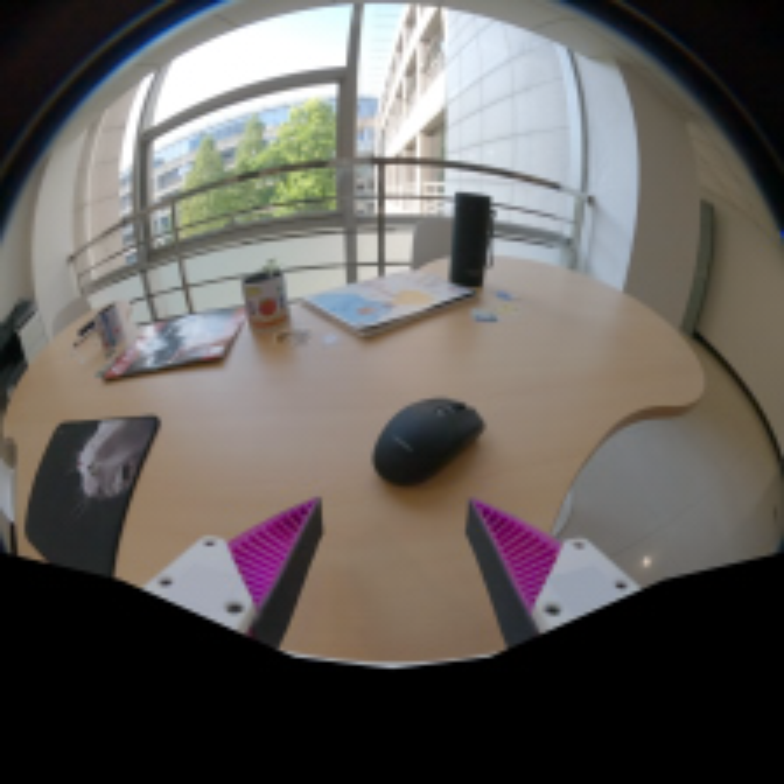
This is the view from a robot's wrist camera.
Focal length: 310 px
If the true camera distance of the dark mouse were mistakenly recorded as the distance of the book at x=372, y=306, would the recorded value for the book be too high or too low? Too low.
If this photo were converted to a disparity image with closer points shown lighter, which would be darker, the dark mouse or the book? The book.
